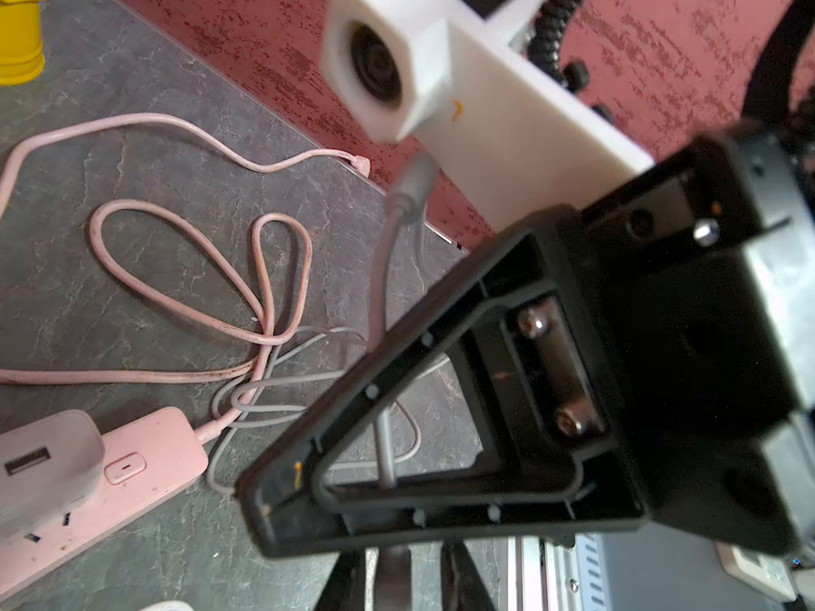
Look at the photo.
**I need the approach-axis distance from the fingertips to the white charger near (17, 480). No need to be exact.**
47mm

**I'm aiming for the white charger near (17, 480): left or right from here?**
left

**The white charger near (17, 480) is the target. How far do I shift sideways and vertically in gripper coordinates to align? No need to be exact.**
left: 143mm; down: 28mm

